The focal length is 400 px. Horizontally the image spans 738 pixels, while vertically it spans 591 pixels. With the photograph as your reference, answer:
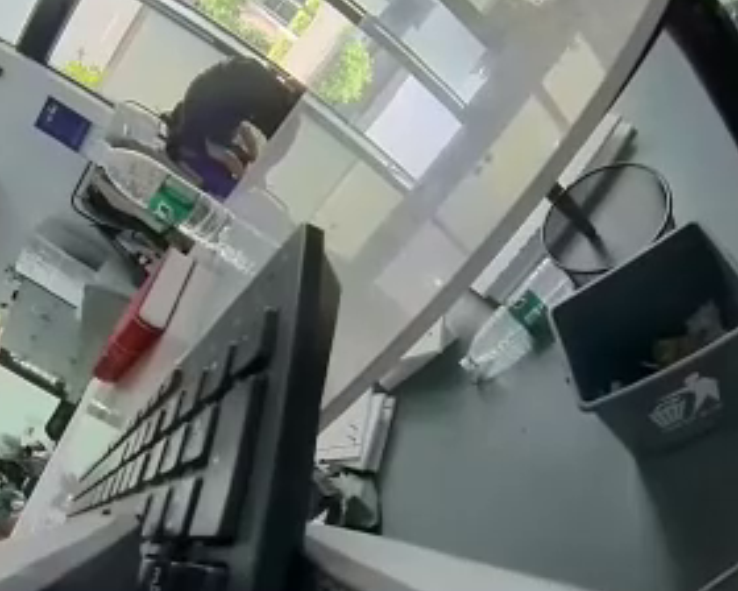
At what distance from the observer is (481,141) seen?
18.7cm

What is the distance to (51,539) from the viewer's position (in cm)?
5.5

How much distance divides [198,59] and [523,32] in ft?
11.528

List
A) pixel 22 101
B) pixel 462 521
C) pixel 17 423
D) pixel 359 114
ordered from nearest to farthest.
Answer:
pixel 359 114
pixel 462 521
pixel 22 101
pixel 17 423

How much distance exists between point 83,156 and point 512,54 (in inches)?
136.08

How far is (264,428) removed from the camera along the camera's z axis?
9.0 cm

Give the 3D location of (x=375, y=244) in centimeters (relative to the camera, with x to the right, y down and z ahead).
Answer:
(0.4, -2.5, 20.6)

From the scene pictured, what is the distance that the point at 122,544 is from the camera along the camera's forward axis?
68 millimetres

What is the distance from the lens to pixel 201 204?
499mm

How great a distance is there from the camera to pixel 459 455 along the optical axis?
855 mm

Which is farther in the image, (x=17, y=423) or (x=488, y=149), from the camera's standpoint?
(x=17, y=423)

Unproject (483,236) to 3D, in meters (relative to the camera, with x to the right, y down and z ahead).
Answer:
(0.040, -0.020, 0.147)

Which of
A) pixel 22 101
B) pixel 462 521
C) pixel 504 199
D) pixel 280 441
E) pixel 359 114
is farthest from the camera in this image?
pixel 22 101

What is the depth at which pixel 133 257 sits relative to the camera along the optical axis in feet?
9.142

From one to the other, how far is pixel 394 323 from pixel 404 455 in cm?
88.7

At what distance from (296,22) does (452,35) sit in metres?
3.412

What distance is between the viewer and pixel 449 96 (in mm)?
242

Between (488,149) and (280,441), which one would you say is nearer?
(280,441)

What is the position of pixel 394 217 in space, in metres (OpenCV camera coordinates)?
(0.013, -0.039, 0.208)

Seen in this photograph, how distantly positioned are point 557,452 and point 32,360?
4007mm

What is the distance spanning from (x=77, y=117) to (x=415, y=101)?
11.103ft

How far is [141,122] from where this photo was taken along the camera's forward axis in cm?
243.2

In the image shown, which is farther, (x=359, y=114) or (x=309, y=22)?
(x=309, y=22)
